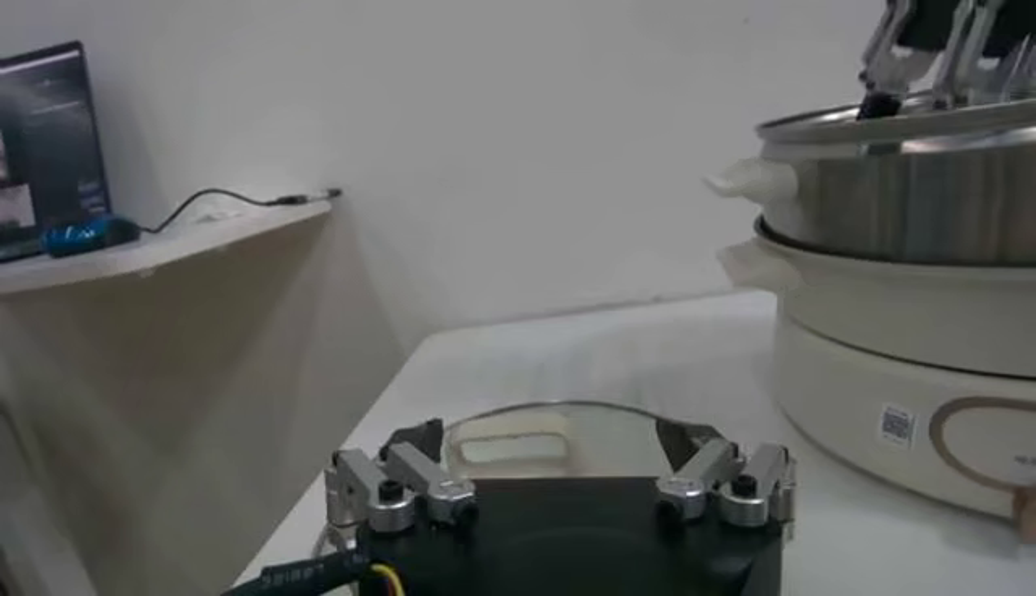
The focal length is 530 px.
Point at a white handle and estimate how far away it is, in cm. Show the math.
Location: (756, 268)
Edge pixels: (756, 288), (763, 248)
Size in pixels = √((763 − 756)² + (288 − 248)²) = 41 px
True size ≈ 2.8 cm
Distance = focal length × true size / size in pixels = 530 × 2.8 / 41 = 36.2 cm
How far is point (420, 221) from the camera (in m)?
0.724
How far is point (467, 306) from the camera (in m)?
0.753
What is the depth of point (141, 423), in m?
0.884
